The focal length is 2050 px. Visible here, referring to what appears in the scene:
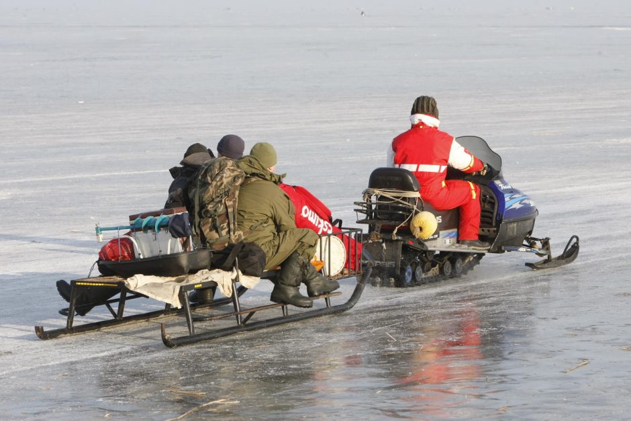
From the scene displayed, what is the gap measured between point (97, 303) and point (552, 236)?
7479 mm

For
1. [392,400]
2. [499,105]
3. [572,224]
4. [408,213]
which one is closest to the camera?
[392,400]

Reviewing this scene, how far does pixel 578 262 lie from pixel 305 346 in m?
5.63

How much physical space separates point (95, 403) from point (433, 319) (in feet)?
13.4

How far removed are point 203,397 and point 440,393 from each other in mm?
1221

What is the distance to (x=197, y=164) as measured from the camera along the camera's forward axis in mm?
15383

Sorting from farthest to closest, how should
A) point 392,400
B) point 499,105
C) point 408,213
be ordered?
point 499,105 > point 408,213 > point 392,400

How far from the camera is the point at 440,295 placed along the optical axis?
15.9 meters

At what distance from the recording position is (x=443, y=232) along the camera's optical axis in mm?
16703

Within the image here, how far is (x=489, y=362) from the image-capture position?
38.4 ft

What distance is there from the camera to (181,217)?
13.1 metres

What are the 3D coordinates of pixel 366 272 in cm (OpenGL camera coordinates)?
(38, -45, -1501)

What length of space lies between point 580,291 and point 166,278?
165 inches

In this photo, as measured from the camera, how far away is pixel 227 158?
13359mm

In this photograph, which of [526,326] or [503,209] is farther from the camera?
[503,209]

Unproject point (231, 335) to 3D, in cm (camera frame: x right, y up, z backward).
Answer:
(-55, -82, -1341)

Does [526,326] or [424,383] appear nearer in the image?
[424,383]

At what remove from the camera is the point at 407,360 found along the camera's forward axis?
1197cm

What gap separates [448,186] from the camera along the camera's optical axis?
16469mm

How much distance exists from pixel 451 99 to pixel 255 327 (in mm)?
36871

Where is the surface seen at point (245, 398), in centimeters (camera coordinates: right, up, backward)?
(-36, -97, -1054)

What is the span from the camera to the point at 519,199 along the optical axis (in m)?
17.5

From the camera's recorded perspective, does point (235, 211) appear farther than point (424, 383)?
Yes
